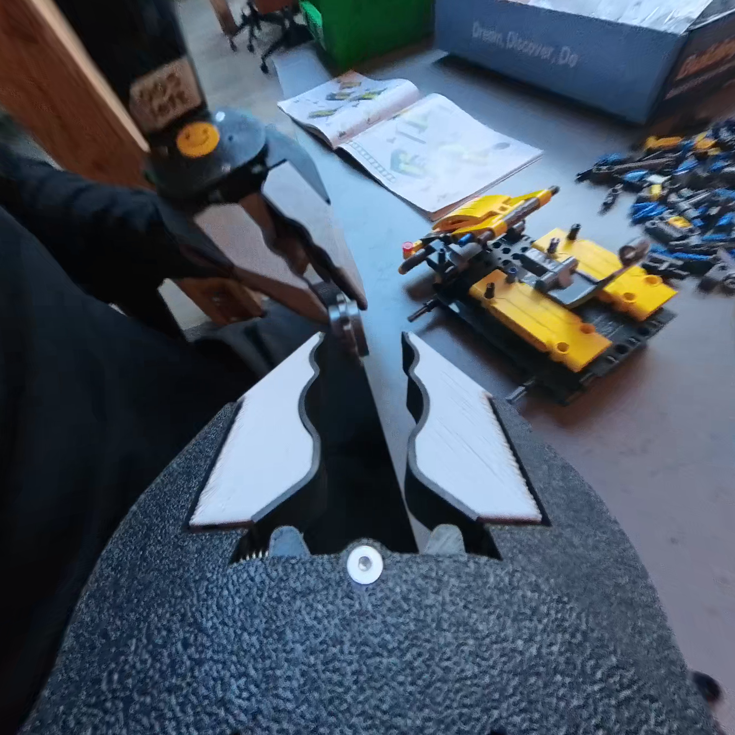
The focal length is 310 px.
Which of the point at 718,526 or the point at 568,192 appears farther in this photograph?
the point at 568,192

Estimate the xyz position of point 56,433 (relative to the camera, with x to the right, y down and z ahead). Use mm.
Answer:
(-156, 33, 155)

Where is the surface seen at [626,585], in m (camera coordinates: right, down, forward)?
(0.044, 0.037, 0.053)

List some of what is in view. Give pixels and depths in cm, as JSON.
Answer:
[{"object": "open instruction booklet", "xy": [409, 139], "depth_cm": 32.5}, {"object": "blue box", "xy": [557, 51], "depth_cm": 29.0}]

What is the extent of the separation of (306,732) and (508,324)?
0.173 metres

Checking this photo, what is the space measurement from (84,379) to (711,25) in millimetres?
476

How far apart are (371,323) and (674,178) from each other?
0.800 ft

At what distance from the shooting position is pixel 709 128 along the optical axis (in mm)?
253

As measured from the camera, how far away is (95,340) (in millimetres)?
206

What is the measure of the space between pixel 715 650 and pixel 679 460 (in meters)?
0.072

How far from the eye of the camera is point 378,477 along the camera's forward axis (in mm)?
187

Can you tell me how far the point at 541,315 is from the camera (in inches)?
6.43

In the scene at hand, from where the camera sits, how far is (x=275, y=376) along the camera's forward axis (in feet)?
0.344

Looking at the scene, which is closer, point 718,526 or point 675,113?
point 718,526

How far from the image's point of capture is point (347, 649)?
0.043 m

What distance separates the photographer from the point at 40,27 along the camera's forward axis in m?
0.539

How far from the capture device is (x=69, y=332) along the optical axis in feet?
0.635

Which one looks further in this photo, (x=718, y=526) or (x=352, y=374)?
(x=352, y=374)
